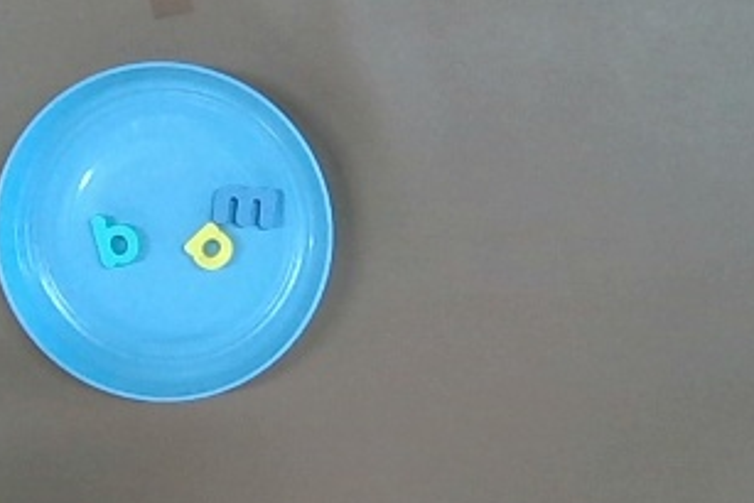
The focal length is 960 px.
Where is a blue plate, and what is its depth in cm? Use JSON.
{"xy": [153, 305], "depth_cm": 57.5}
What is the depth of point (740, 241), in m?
0.573
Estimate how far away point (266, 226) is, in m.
0.569
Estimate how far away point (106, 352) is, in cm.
57.3
